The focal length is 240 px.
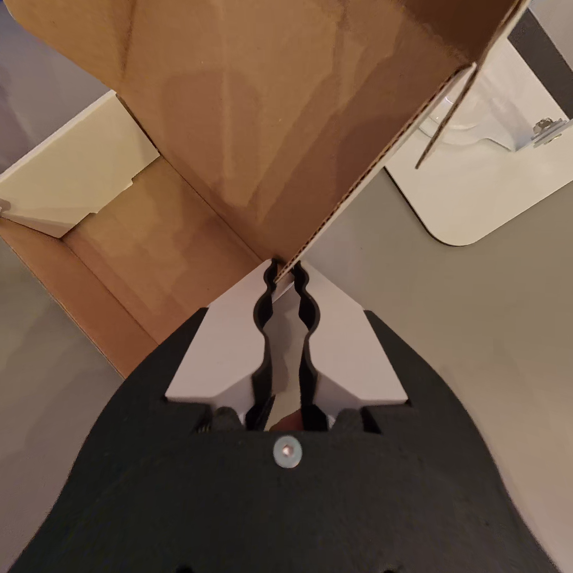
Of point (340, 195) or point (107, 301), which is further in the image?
point (107, 301)

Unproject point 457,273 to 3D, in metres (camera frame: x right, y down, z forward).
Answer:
(0.140, -0.011, 0.197)

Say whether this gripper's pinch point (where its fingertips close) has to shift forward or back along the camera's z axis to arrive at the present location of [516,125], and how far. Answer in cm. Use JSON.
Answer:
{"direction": "forward", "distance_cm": 5.3}

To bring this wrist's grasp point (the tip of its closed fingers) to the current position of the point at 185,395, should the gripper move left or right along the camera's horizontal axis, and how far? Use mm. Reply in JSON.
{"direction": "left", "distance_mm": 28}

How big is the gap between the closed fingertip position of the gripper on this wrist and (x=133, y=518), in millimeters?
127

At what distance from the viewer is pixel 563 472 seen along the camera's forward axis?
182 mm

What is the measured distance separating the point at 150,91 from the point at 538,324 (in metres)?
0.320

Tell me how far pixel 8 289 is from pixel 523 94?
0.454 m

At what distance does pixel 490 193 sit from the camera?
20.3 cm

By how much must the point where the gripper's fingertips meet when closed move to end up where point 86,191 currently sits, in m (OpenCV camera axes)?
(-0.144, -0.053, 0.019)

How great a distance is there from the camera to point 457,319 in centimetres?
19.3

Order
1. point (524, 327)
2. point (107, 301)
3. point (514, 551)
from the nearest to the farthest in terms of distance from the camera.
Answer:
point (514, 551) < point (107, 301) < point (524, 327)

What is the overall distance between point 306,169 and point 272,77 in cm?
3.7

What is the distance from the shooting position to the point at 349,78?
8.3cm

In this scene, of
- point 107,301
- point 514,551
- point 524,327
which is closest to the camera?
point 514,551

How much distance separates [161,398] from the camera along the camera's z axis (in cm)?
6.3

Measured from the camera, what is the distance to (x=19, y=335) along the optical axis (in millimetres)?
176

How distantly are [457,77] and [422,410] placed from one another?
0.299 ft

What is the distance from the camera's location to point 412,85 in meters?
0.074

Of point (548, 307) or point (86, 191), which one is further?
point (548, 307)

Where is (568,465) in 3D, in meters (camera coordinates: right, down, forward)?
(0.214, 0.135, 0.182)

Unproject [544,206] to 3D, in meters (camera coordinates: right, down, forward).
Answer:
(0.222, -0.069, 0.207)

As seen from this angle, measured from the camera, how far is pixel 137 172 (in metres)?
0.191

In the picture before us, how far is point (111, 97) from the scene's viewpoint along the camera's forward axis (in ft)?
0.468

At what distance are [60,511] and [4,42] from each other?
35.2 cm

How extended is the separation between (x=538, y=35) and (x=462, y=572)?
401 millimetres
